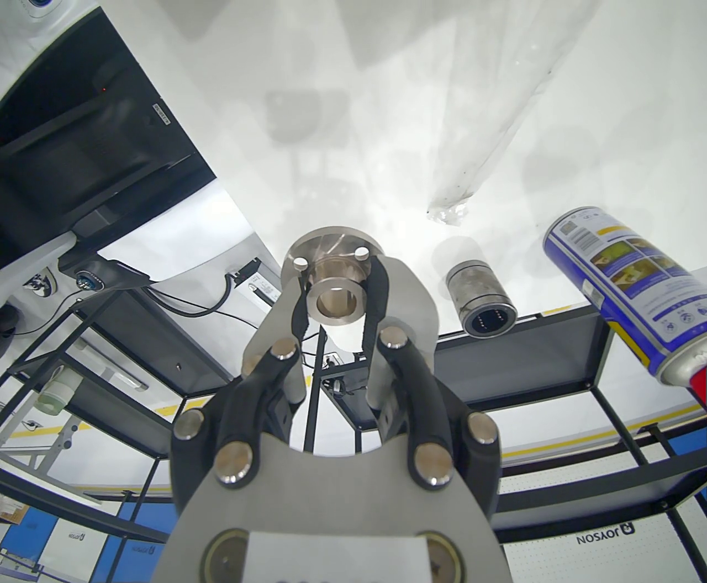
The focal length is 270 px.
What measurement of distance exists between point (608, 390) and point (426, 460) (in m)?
2.379

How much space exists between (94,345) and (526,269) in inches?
73.59

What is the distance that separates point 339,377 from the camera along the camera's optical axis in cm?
74.9

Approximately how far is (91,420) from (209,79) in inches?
56.84

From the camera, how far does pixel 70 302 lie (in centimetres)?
115.9

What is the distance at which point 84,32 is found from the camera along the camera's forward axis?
365 mm

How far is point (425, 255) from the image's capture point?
29.6cm

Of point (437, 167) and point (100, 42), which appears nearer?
point (437, 167)

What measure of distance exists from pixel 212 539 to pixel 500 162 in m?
0.290

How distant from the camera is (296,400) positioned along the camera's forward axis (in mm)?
92

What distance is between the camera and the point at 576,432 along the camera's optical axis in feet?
6.206

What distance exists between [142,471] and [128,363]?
2.198 meters

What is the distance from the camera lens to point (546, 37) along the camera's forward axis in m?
0.170

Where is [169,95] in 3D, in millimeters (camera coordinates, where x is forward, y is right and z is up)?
(214, -148, 158)

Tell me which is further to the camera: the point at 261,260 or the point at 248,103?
the point at 261,260

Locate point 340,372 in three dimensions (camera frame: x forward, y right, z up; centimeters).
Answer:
(73.4, -1.0, -25.7)

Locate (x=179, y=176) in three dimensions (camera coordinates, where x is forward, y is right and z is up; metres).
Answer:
(0.583, -0.369, 0.233)

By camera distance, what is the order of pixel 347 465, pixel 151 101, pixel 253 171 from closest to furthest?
pixel 347 465
pixel 253 171
pixel 151 101

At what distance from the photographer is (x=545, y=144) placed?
21.5cm

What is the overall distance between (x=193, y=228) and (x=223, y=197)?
10.6 cm

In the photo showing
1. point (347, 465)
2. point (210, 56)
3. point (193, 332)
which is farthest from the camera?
point (193, 332)

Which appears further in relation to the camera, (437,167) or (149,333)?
(149,333)

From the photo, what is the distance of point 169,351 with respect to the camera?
1.271m
